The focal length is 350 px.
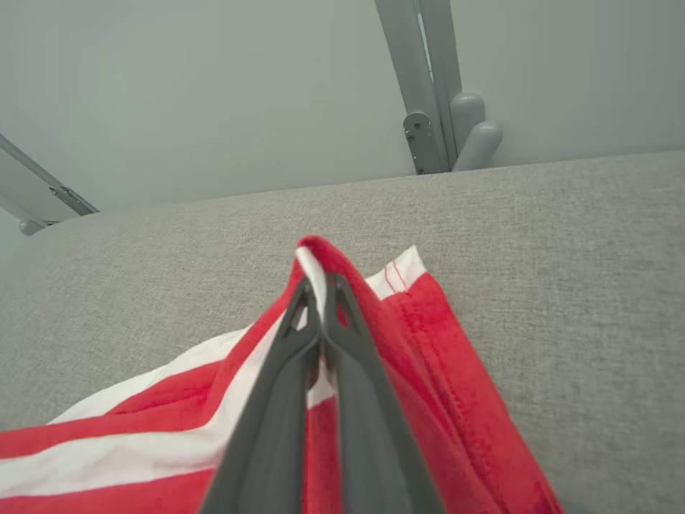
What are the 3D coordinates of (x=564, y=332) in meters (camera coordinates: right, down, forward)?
(0.088, 0.030, 0.147)

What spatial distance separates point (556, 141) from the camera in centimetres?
45.8

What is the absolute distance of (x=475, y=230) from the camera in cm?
20.0

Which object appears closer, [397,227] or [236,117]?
[397,227]

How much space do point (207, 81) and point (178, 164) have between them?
232mm

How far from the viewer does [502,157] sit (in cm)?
49.7

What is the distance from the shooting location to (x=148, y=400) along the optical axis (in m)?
0.18

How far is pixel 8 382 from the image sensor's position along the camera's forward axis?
0.826ft

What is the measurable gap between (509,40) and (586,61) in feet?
0.26

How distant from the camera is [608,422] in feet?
0.40

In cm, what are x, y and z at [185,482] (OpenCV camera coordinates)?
(-6.9, 9.9, 14.7)

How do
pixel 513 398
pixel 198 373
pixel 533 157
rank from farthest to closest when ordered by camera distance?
pixel 533 157
pixel 198 373
pixel 513 398

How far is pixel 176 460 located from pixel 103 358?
119 mm

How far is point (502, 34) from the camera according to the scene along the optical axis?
1.232ft

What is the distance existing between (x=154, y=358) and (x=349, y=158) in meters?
0.43

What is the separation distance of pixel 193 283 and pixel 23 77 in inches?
24.16

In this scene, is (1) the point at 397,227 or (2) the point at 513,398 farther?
(1) the point at 397,227

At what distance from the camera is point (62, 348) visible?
252mm

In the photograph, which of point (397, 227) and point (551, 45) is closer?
point (397, 227)

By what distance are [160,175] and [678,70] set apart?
808 mm

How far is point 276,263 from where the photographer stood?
9.10 inches

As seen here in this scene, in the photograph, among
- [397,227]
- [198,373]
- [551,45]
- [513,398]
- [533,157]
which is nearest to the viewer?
[513,398]

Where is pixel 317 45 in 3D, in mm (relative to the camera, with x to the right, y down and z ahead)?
(-29, -256, 423)
